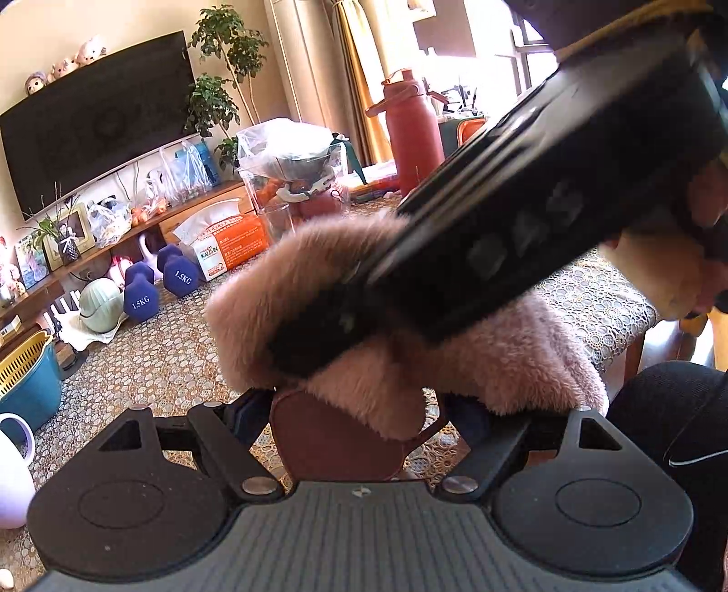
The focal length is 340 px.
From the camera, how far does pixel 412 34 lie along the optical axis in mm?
1452

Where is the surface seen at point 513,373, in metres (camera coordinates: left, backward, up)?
(-0.042, -0.086, -0.019)

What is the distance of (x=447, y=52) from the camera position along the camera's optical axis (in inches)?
73.79

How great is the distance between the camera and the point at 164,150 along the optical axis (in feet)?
4.863

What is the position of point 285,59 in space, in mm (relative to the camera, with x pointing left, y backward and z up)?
(397, -1451, 1306)

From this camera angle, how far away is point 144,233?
142.5cm

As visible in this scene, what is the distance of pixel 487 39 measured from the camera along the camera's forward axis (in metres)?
1.806

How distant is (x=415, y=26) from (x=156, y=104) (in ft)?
6.159

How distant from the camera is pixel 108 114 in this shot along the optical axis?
1211mm

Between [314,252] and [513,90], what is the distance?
304.1 centimetres

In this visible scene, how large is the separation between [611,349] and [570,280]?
0.105m

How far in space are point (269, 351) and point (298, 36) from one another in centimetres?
191.1

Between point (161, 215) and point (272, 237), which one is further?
point (161, 215)

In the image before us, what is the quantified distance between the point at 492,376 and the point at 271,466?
0.594 ft

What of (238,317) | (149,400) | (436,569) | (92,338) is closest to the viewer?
(436,569)

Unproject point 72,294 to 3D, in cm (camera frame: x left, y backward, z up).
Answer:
(154.3, -133.7, 4.6)

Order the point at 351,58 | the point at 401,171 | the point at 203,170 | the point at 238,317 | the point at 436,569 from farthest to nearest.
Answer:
the point at 203,170, the point at 351,58, the point at 401,171, the point at 238,317, the point at 436,569

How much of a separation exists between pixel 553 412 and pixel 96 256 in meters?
1.781

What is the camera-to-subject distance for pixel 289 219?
20.54 inches

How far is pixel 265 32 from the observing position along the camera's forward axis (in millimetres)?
1379

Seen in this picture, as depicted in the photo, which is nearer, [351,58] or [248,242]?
[248,242]

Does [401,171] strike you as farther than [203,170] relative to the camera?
No

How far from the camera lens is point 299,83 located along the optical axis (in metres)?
1.526
